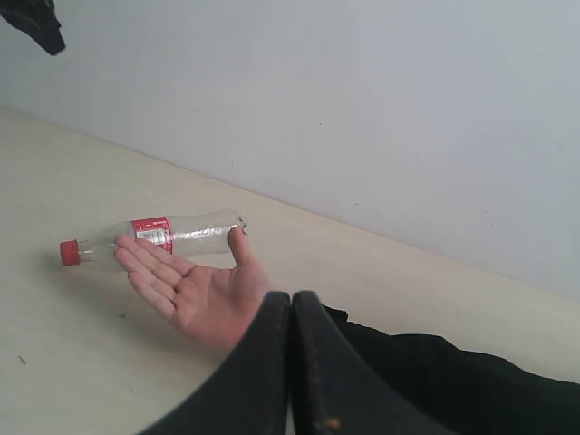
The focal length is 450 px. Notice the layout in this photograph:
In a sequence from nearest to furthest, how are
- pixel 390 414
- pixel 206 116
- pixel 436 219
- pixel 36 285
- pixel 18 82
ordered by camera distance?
pixel 390 414
pixel 36 285
pixel 436 219
pixel 206 116
pixel 18 82

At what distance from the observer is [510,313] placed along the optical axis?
653mm

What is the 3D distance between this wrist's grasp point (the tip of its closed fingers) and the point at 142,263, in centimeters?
33.2

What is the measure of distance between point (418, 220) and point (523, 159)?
7.25 inches

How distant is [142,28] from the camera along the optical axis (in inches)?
31.45

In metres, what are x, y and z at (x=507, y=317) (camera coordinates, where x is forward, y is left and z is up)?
(0.643, -0.313, -0.168)

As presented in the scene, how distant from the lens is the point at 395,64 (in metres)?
0.662

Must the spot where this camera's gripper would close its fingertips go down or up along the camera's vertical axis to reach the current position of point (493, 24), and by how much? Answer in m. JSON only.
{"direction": "up", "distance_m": 0.264}

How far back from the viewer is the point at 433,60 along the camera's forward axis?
2.098 ft

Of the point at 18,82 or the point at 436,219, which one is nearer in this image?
the point at 436,219

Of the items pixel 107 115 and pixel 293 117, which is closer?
pixel 293 117

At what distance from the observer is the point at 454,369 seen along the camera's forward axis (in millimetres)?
321

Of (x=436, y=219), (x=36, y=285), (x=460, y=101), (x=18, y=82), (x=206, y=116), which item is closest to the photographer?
(x=36, y=285)

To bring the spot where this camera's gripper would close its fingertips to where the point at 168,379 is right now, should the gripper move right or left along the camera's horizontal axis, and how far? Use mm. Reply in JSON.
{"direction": "left", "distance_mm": 123}

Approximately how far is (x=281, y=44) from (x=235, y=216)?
0.932ft

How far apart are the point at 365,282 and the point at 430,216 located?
0.176 metres

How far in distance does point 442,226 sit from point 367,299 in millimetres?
210

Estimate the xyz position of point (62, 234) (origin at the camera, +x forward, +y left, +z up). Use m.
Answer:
(0.636, 0.320, -0.049)

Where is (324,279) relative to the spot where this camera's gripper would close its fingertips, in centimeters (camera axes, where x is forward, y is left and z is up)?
(52.5, -5.1, -8.2)

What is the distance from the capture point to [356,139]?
73.2 cm

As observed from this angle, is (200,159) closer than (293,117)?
No

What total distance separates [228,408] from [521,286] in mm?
766

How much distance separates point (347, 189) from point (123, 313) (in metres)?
0.418

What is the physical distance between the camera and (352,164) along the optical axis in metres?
0.755

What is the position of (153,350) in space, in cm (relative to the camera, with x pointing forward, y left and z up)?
(48.3, 14.5, -16.2)

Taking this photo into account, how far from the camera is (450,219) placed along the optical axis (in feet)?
2.397

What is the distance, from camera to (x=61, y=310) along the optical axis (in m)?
0.512
